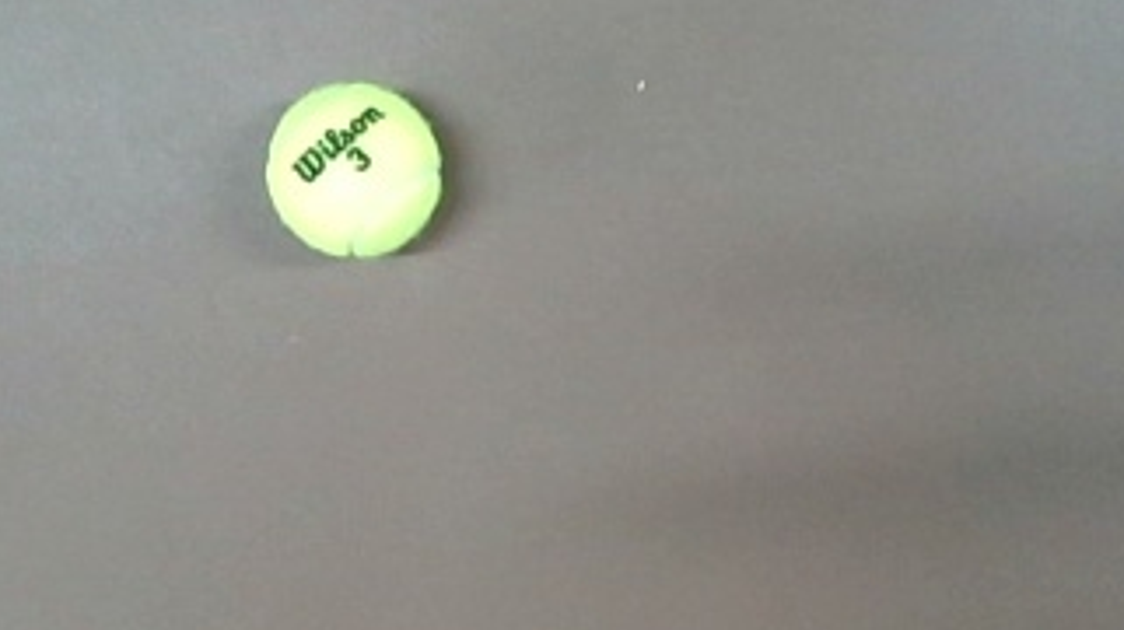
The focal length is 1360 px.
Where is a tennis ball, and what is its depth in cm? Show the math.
Pixel: (348, 155)
Edge pixels: (267, 171), (439, 171)
Size in pixels = 439 - 267 = 172 px
True size ≈ 6.6 cm
Depth = focal length · true size / size in pixels = 1360 · 6.6 / 172 = 52.2 cm
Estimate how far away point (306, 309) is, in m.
0.588
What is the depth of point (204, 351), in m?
0.592
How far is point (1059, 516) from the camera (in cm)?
61.4
